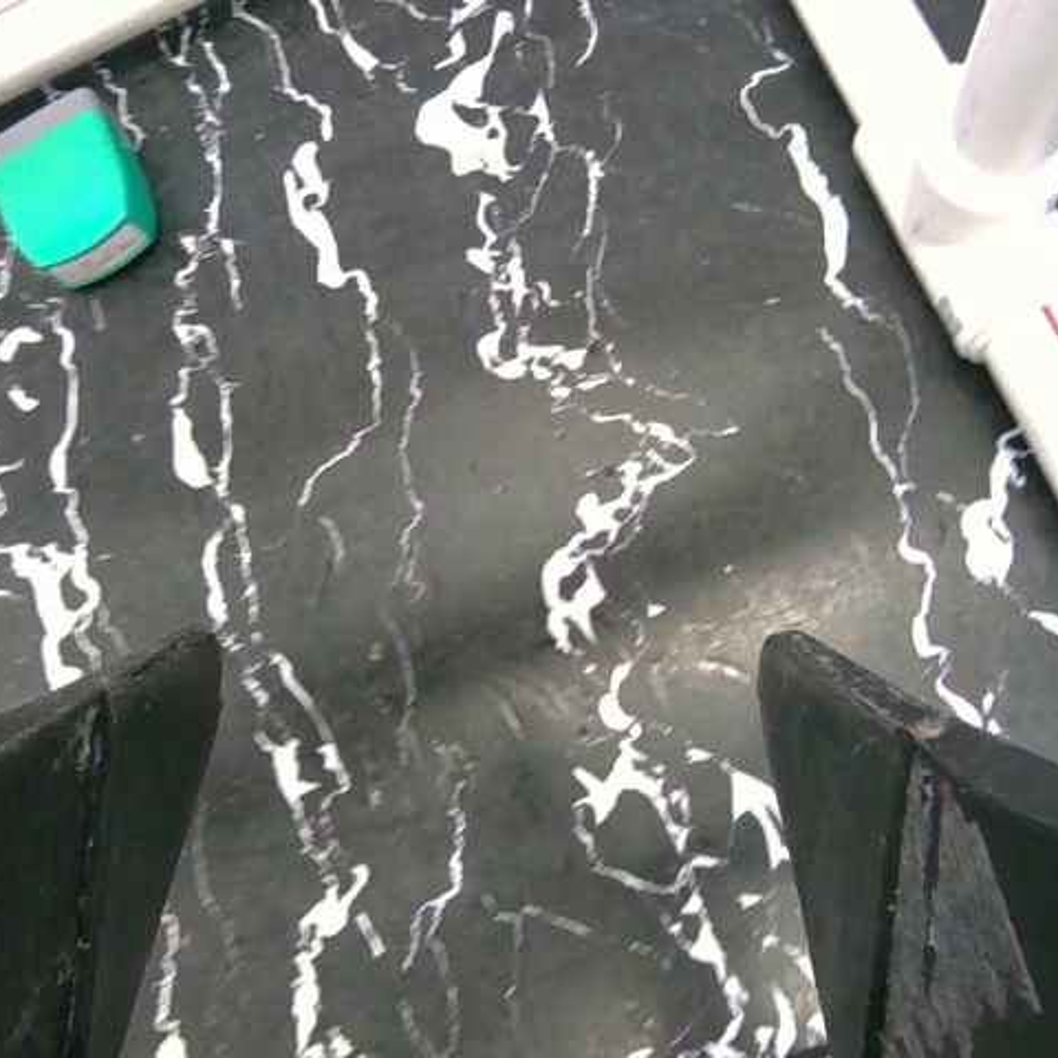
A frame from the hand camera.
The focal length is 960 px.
Query: What is the position of the white fitting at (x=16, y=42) in m, measured from the camera along the axes x right, y down, z forward?
Result: (-0.170, -0.162, 0.309)
